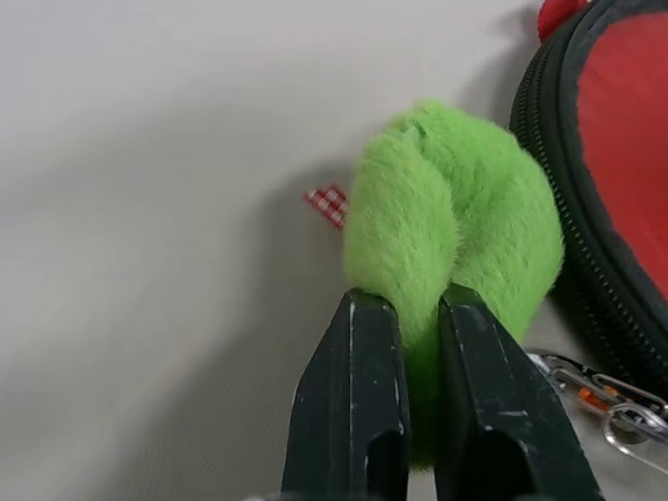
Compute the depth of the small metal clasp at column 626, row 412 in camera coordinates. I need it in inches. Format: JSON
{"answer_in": 3.8}
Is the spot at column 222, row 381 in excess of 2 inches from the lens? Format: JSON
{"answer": true}
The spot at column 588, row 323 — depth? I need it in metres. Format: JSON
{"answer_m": 0.108}
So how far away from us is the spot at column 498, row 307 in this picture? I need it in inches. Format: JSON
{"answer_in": 3.6}
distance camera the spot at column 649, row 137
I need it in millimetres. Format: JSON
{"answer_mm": 135}
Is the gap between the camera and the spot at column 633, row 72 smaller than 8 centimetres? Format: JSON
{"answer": false}
